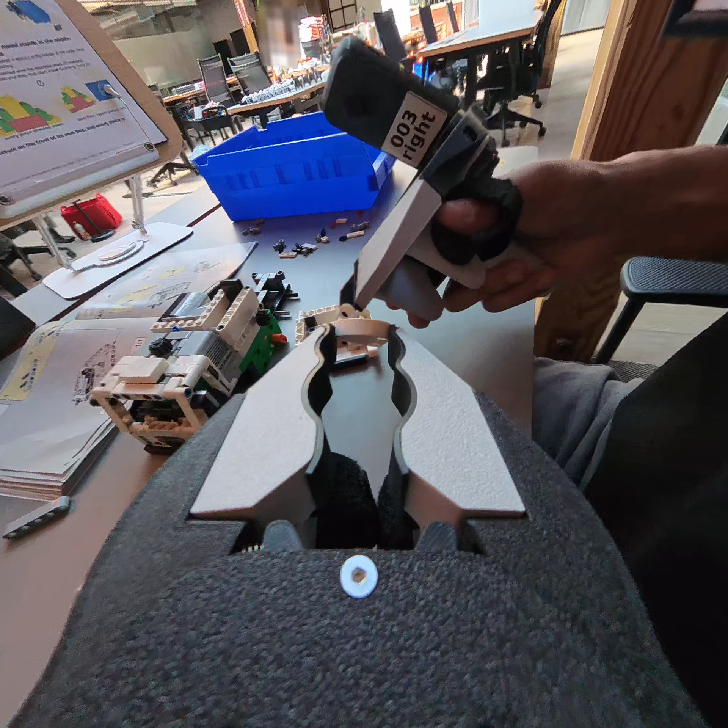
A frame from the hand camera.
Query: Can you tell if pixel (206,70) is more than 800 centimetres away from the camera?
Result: no
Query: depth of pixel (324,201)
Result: Its depth is about 48.4 centimetres.
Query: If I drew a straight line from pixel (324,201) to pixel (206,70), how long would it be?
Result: Somewhere around 530.8 centimetres.
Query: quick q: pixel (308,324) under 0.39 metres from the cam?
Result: yes
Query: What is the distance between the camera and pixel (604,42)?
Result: That's 57.7 centimetres.
